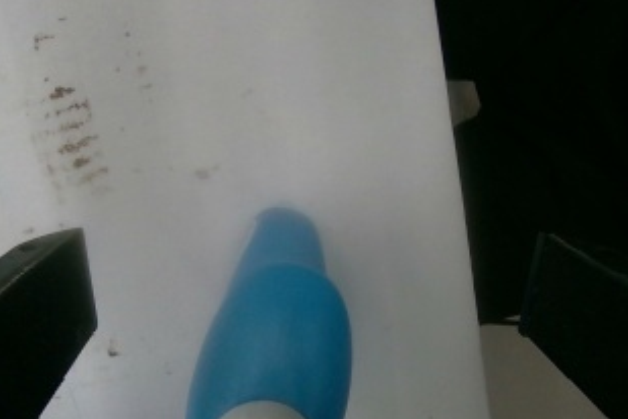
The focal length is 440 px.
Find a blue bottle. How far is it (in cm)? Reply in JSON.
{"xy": [269, 387], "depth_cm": 13.2}
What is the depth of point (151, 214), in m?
0.293
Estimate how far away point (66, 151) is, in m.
0.286
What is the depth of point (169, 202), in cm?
29.1
